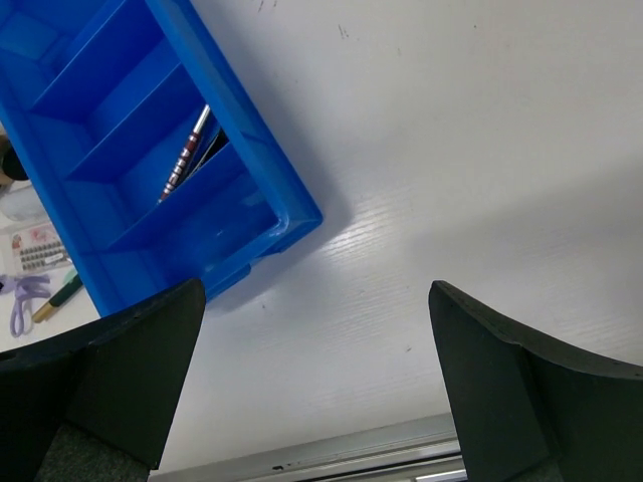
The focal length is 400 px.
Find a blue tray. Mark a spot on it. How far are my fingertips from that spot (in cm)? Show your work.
Where the fingertips would meet: at (314, 288), depth ≈ 14.9 cm
Blue tray: at (108, 80), depth ≈ 40.1 cm
Forward = object depth - fingertip depth = 40.1 - 14.9 = 25.2 cm
Right of the fingertips ≈ -22.3 cm
Down from the fingertips ≈ -18.1 cm
Straight-line distance = √(forward² + right² + down²) = √(25.2² + (-22.3)² + (-18.1)²) = 38.2 cm
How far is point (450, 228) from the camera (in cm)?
31.9
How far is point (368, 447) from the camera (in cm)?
35.5
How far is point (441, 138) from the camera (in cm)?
31.8
